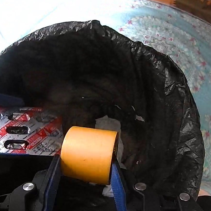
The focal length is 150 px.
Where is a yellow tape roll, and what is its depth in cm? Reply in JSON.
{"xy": [87, 154], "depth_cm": 10.7}
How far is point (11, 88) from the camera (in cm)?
14.5
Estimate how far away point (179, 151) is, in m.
0.082
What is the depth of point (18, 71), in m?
0.136
